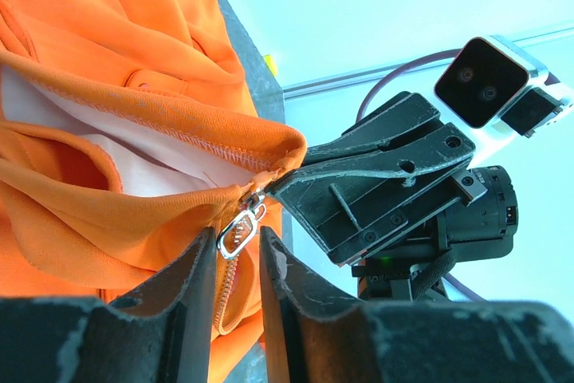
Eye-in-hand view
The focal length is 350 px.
> Along the viewing direction, how far away is the zipper slider near (237, 234)?
15.3 cm.
